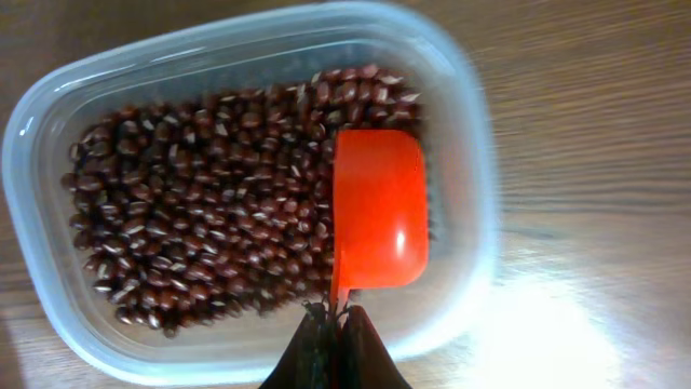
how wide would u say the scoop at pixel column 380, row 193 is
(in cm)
Edge to edge, the scoop at pixel column 380, row 193 spans 3.2cm.

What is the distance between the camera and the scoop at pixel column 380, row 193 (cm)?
The scoop at pixel column 380, row 193 sits 11.7cm from the camera.

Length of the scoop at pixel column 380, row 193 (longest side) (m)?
End to end, the scoop at pixel column 380, row 193 spans about 0.056m.

